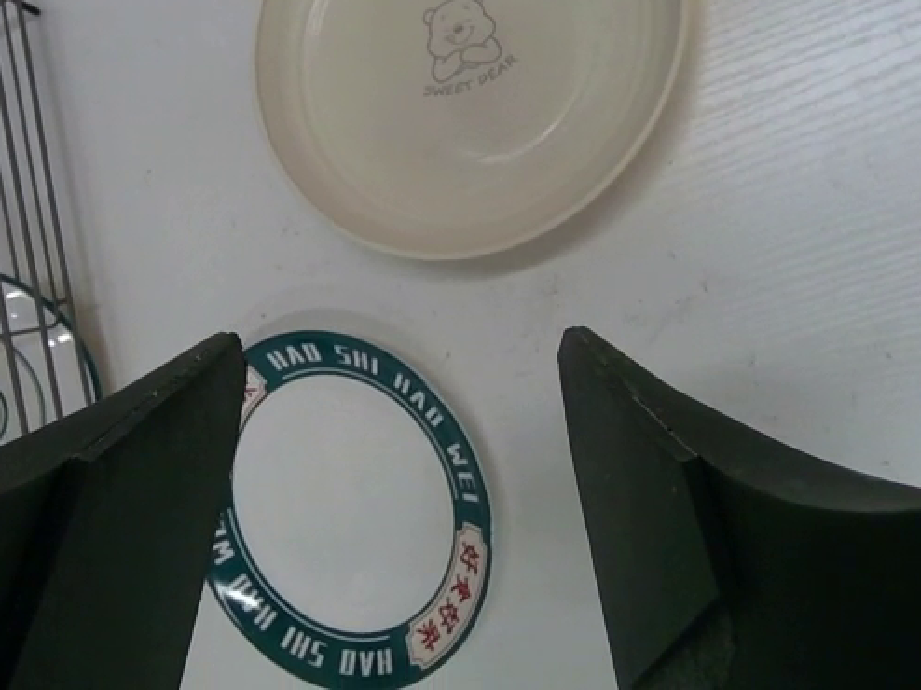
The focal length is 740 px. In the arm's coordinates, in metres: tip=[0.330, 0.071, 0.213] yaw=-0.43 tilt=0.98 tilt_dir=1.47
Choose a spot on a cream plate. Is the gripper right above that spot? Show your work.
Cream plate: pixel (474, 25)
Going straight down, the gripper lands at: (605, 306)
Error right in the picture ≈ -0.051 m
Error up in the picture ≈ 0.124 m
Picture right, in the arm's axes = (cos(yaw), sin(yaw)) = (cos(-0.43), sin(-0.43)) = (0.909, -0.417)
Picture up, in the arm's axes = (-sin(yaw), cos(yaw)) = (0.417, 0.909)
Move = error right × picture right + error up × picture up = -0.051 × (0.909, -0.417) + 0.124 × (0.417, 0.909) = (0.005, 0.134) m
New position = tip + move = (0.330, 0.071) + (0.005, 0.134) = (0.335, 0.205) m
Distance to move = √(0.005² + 0.134²) = 0.134 m
Lined up (within 0.02 m)? 0.134 ≥ 0.02, so no
